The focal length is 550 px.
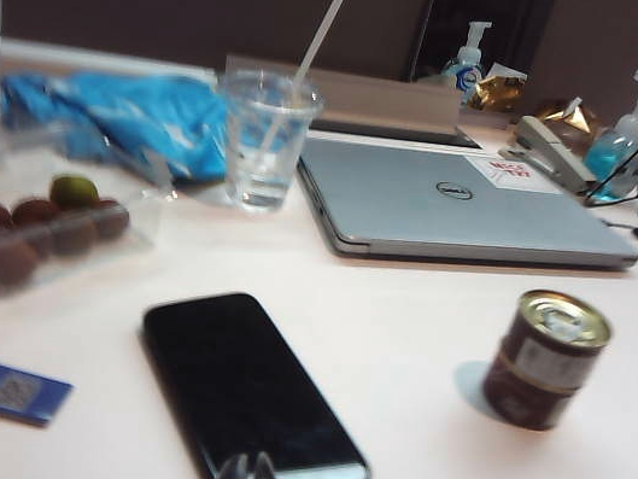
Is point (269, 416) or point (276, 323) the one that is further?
point (276, 323)

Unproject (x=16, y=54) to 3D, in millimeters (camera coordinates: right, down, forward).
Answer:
(-389, -237, 705)

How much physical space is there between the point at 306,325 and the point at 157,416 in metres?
0.13

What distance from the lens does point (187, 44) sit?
0.78 meters

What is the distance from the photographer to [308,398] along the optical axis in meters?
0.32

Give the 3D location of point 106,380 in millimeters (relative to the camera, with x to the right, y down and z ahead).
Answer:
(-123, 82, 312)

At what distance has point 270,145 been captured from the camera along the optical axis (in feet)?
1.59

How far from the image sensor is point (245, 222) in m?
0.50

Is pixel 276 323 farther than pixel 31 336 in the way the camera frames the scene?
Yes

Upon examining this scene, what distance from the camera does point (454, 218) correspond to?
1.788 ft

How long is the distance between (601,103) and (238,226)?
0.76 m

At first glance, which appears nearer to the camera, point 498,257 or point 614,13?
point 498,257

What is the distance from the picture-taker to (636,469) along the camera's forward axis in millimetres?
337

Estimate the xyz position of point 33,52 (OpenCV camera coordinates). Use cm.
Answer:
(-37.7, -24.7, 72.5)

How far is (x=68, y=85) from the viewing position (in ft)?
1.91

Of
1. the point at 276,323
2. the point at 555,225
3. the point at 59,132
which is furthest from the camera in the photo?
the point at 555,225

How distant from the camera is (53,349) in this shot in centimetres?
32.4

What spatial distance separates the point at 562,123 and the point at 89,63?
0.66 meters

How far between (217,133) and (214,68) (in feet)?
0.88

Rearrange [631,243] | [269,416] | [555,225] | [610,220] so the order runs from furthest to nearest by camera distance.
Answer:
[610,220] → [631,243] → [555,225] → [269,416]

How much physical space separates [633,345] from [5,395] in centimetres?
45.9

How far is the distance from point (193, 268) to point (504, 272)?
0.946 ft

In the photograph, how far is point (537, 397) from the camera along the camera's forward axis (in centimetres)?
33.7
